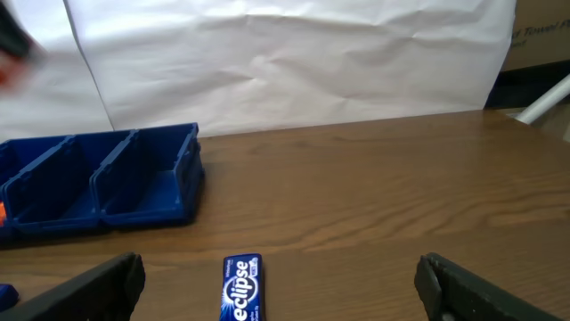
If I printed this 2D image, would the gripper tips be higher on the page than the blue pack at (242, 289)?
yes
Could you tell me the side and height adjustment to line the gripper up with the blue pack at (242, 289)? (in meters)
left 0.039 and down 0.150
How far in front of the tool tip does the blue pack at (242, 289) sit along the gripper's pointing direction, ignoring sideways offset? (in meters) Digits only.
0.103
